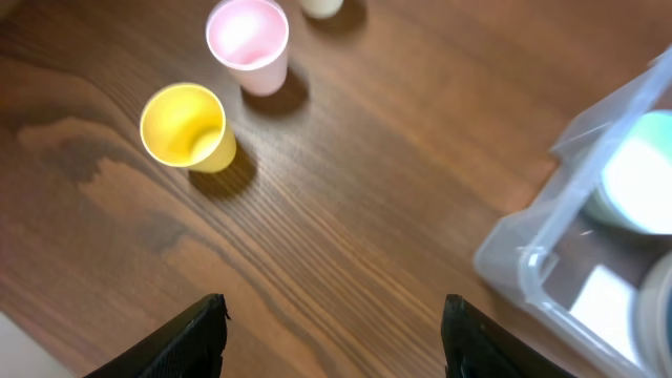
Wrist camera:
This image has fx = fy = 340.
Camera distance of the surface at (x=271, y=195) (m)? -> 0.383 metres
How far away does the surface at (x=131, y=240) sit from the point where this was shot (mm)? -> 371 millimetres
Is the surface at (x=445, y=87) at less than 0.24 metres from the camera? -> no
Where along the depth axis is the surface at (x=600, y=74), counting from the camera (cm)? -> 41.7 centimetres
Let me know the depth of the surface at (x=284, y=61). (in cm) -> 34.8 centimetres
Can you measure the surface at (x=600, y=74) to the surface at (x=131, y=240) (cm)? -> 58.7 centimetres
